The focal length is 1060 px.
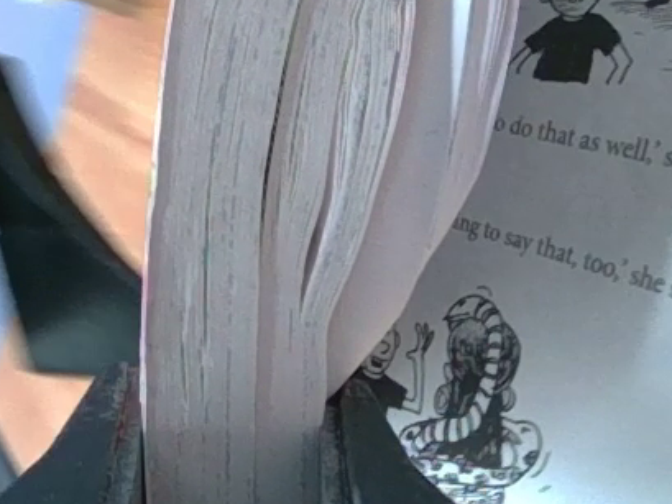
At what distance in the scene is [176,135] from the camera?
11.1cm

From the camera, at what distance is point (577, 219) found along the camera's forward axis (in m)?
0.15

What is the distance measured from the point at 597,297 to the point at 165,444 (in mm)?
66

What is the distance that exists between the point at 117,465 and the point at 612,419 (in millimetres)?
73

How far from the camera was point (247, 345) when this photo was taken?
0.12 meters

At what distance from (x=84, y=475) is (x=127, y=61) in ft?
2.02

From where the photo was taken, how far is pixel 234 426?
0.12 meters

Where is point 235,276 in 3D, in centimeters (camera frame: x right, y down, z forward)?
(-1.1, 0.3, 11.5)

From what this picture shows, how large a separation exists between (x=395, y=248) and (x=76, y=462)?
4.3 centimetres

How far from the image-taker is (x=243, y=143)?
112 mm

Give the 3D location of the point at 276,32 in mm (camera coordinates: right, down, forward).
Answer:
(-6, -23, 110)

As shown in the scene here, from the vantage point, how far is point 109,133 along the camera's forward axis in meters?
0.69

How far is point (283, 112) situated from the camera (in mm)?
113

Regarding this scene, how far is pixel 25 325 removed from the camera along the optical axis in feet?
1.09

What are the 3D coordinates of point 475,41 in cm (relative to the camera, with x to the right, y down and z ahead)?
(1.5, -2.3, 11.9)

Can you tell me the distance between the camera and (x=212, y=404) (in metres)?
0.12
